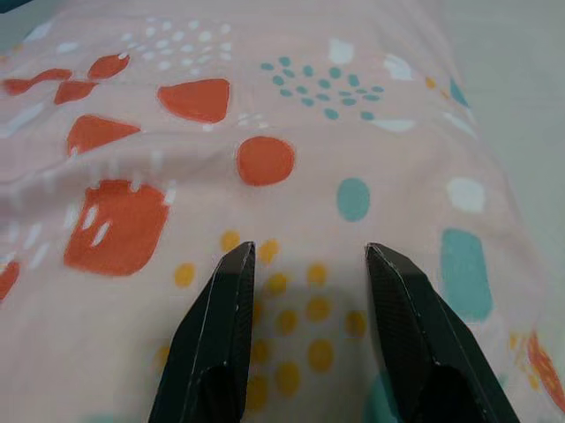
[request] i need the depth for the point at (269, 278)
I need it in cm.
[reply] 11.2 centimeters
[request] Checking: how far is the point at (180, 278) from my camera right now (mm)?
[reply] 113 millimeters
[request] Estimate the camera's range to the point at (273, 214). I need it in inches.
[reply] 5.0 inches
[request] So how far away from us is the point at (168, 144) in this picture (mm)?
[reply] 135 millimeters
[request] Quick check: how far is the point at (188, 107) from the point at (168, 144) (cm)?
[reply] 2.9 centimeters
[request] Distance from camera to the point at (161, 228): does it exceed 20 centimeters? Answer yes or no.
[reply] no
